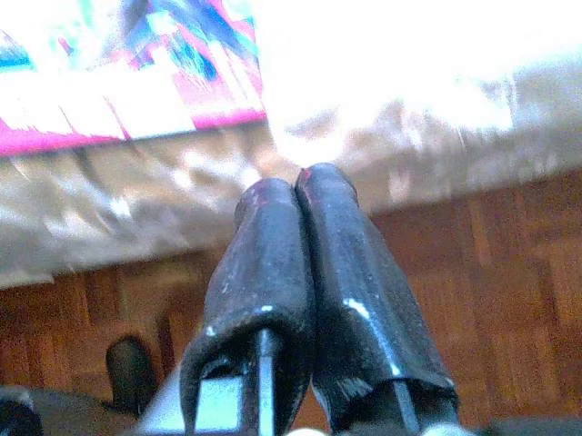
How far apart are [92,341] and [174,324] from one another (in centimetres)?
17.3

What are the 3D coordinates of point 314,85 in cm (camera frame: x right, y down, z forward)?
(1.8, -9.0, 25.5)

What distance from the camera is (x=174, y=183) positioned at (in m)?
0.267

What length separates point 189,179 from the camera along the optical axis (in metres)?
0.267

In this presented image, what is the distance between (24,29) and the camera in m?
0.248

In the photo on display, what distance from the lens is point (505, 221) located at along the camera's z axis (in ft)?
2.219

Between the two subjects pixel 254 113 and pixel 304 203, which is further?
pixel 254 113

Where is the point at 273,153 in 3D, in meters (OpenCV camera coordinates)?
(-0.012, -0.044, 0.268)

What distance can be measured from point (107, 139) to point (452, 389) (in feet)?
0.843

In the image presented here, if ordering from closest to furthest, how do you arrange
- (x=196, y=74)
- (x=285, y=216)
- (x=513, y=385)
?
(x=285, y=216) < (x=196, y=74) < (x=513, y=385)

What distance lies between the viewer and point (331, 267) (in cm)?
6.2

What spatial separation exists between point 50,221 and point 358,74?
0.836 ft

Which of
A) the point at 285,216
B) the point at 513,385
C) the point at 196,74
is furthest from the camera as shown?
the point at 513,385

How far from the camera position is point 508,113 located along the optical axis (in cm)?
26.7

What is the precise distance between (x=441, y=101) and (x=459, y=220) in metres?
0.479

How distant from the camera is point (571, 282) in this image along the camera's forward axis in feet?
2.263

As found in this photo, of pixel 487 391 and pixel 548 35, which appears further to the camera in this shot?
pixel 487 391

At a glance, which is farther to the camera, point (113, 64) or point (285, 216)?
point (113, 64)

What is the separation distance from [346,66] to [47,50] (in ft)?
0.668

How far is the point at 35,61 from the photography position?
0.249 metres

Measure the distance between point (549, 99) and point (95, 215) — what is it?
348 mm

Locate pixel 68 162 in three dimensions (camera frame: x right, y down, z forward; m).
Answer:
(-0.155, -0.037, 0.258)

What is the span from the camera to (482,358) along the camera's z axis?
71.3cm
